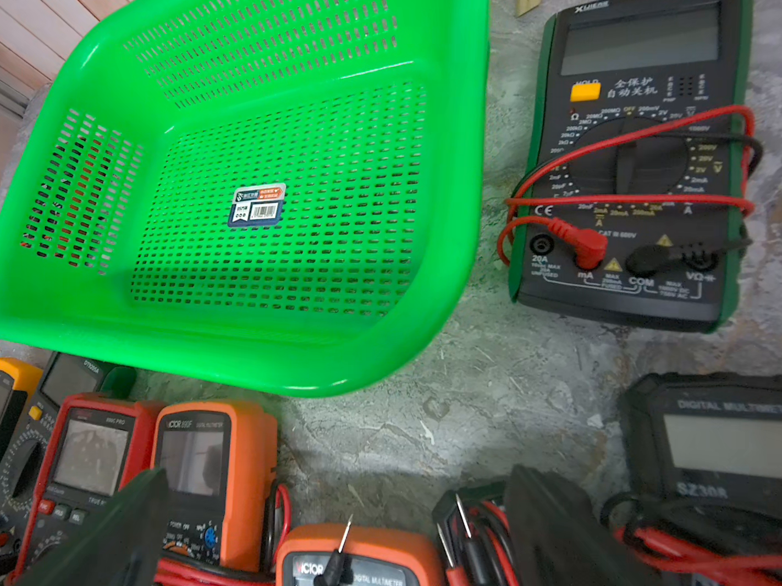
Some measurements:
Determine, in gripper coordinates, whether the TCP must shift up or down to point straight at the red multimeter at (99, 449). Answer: down
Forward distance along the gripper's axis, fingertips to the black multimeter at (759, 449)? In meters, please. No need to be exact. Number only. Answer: 0.03
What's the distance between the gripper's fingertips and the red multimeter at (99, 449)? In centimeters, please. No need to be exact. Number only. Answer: 22
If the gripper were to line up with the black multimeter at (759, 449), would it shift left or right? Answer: right
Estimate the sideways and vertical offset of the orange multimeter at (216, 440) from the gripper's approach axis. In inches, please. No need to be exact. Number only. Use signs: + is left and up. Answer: (3, -3)
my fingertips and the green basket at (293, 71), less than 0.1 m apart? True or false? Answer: False.
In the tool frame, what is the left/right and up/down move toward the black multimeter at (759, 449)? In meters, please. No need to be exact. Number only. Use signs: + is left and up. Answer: (-0.15, -0.02)
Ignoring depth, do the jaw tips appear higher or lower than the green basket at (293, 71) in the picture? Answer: Lower.
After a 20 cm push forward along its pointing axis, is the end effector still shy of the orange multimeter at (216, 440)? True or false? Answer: False.
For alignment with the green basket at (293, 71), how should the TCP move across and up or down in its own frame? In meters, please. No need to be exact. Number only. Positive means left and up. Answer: (0.04, 0.10)
